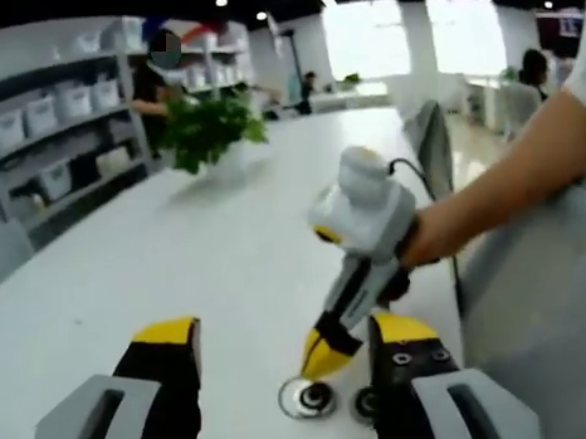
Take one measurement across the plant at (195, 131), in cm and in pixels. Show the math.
Real size ≈ 28.1 cm
Edge pixels: (164, 146), (247, 108)
Size in pixels = √((247 − 164)² + (146 − 108)²) = 91 px
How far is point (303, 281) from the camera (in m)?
0.389
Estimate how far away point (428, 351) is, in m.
0.067
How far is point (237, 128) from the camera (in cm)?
77.7
